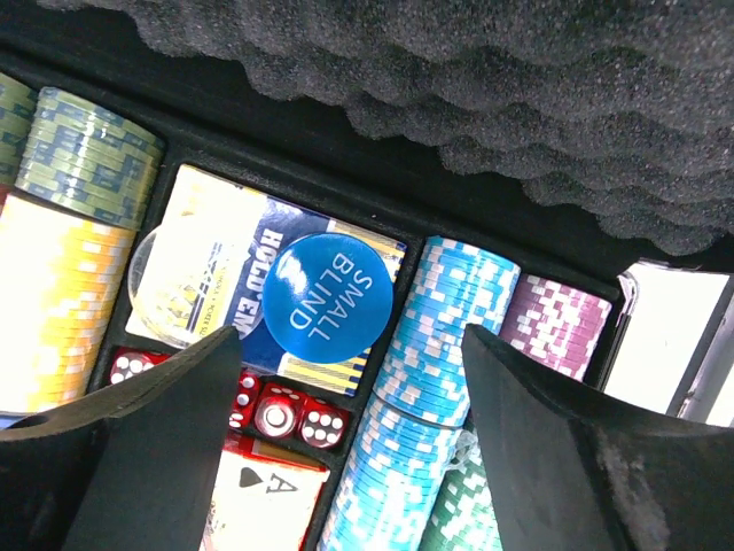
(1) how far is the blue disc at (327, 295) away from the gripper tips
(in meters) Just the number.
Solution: 0.020
